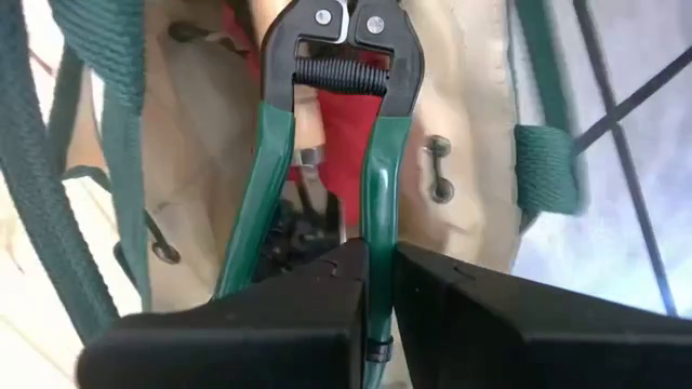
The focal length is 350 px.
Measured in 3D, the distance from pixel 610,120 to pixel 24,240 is 1.99 metres.
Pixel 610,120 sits 1.58 metres from the camera.
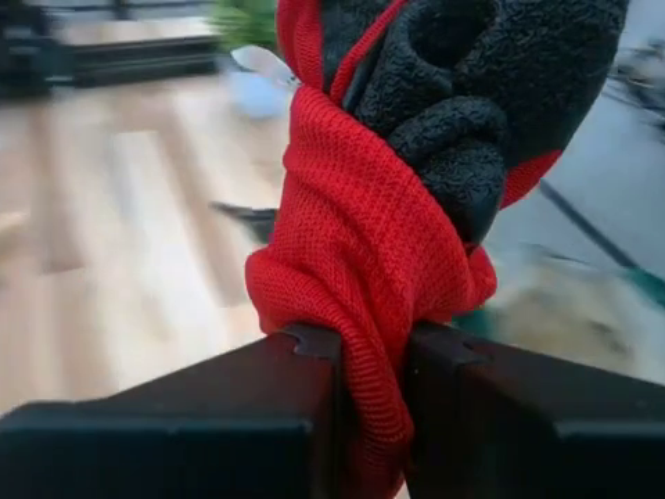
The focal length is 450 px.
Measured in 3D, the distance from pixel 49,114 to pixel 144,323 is 0.32 metres.
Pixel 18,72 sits 0.51 metres from the camera.
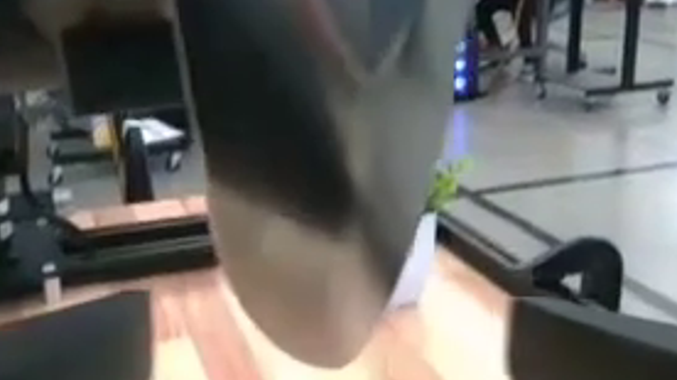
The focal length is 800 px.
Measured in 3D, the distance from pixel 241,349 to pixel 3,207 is 0.22 metres.
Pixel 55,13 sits 0.19 metres from the camera.
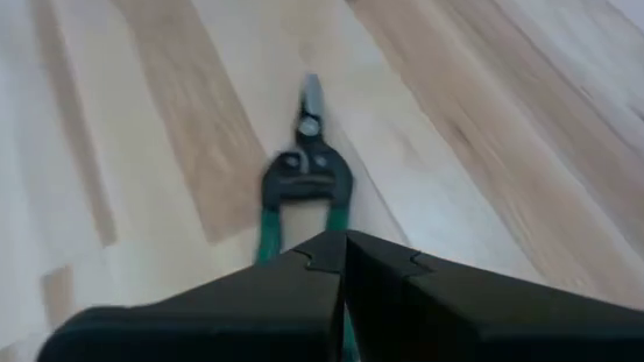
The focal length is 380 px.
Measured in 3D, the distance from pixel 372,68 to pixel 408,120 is 0.04 metres.
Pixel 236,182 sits 0.20 metres from the camera.
